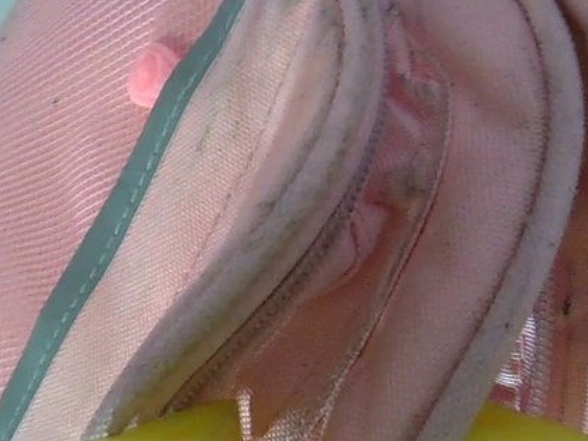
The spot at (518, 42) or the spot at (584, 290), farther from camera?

the spot at (584, 290)

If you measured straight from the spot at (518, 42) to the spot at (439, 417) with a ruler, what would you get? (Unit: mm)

66 mm

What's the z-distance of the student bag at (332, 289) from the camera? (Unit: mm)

93 mm

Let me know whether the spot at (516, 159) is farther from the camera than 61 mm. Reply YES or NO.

YES

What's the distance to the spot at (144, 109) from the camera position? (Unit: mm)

134 mm

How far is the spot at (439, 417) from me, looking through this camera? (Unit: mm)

77 mm

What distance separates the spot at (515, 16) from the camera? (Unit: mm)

98 mm

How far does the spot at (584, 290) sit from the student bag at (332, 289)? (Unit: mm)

66 mm

